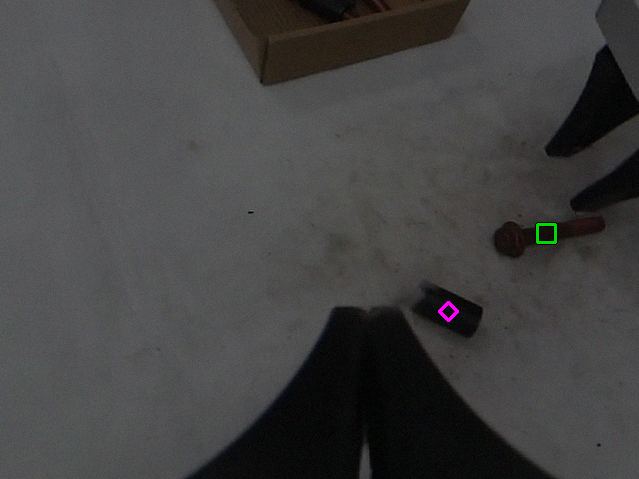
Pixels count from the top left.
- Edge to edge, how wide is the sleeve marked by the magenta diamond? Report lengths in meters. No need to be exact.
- Approximately 0.02 m
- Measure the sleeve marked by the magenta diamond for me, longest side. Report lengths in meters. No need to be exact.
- Approximately 0.03 m
